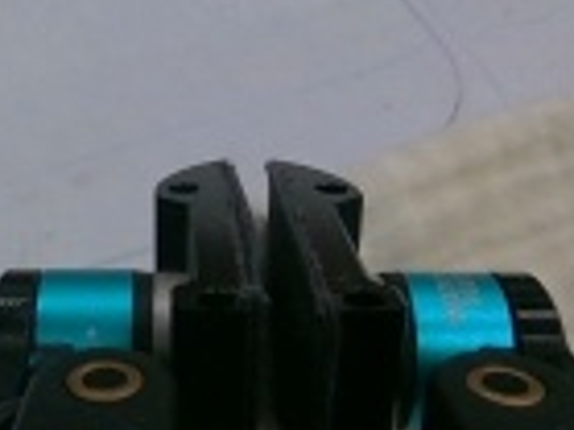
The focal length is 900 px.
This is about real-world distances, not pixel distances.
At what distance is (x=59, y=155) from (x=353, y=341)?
0.374ft

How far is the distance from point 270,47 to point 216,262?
130 millimetres

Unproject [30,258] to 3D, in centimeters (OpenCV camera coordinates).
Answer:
(-4.8, 0.8, 16.3)

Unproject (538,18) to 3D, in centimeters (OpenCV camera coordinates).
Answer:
(6.2, -4.9, 23.4)

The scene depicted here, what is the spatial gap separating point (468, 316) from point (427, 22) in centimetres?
15.2

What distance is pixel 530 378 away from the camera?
0.08 metres

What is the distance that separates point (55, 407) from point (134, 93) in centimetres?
13.5

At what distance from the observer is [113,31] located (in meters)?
0.20

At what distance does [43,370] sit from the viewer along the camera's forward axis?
0.234 ft

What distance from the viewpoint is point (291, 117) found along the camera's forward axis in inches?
7.77

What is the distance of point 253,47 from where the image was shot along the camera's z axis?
0.21m

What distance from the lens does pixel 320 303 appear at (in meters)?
0.08

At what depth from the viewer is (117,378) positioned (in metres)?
0.07

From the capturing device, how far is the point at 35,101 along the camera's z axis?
7.34 inches

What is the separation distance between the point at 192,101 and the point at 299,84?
2.6 cm

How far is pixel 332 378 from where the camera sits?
0.266 feet

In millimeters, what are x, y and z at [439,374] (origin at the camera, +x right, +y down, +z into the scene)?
(12, 13, 76)
